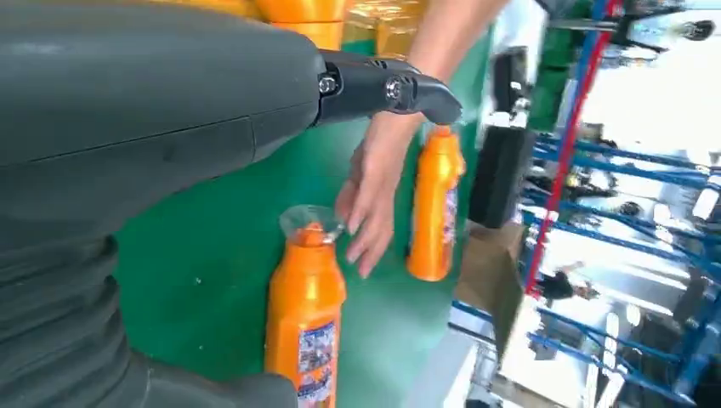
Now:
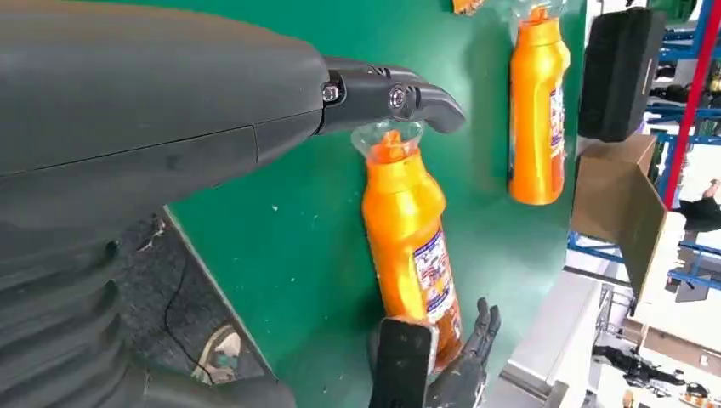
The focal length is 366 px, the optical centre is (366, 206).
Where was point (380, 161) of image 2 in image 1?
[298, 243]
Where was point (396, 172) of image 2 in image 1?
[309, 257]
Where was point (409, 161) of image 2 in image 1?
[323, 250]
